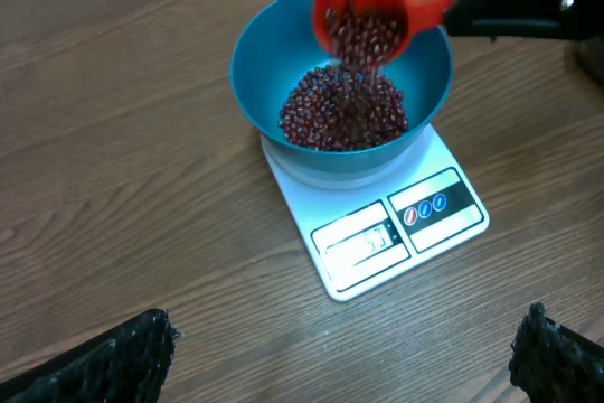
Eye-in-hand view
Input: distance from fingertips to the white scale at (383, 217)? Tell me briefly.
Output: 216 millimeters in a straight line.
Input: Left or right of the gripper: the blue bowl at (277, 54)? Tell me briefly.
Output: Left, judging by the image.
Input: Which way is the scoop at (422, 21), left or right of the gripper jaws? Tell me briefly.
Output: Looks like right.
Input: Determine the axial distance between the fingertips and the blue bowl at (277, 54). Tell me briefly.
Output: Around 272 millimeters to go.
Input: Teleop check: in the wrist view, should I jog up or down to line up with the blue bowl at (277, 54), and how far? Tell me briefly.
Output: 49 millimeters up in the tool frame.
Input: What distance along the pointing axis separates the jaws from the scoop at (422, 21)? Tell me briefly.
Output: The scoop at (422, 21) is 176 millimeters ahead.
